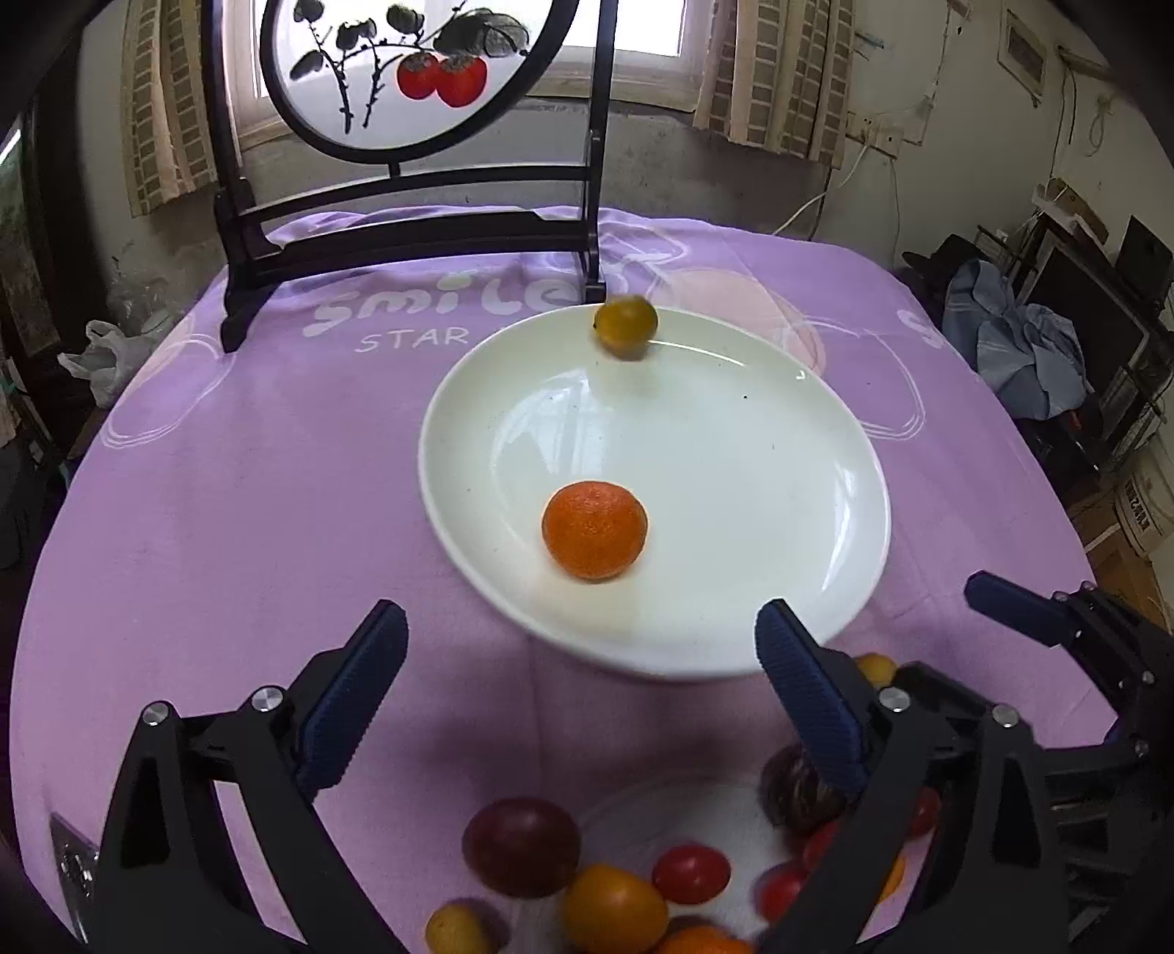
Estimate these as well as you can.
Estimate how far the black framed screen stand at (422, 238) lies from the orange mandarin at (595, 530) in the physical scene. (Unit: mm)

~330 mm

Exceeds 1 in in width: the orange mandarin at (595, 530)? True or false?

true

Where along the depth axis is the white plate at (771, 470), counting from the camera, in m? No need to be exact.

I'd estimate 0.25 m.

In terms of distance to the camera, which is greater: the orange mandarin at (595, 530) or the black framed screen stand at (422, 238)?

It's the black framed screen stand.

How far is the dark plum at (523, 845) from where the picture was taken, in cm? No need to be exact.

Looks like 11 cm.

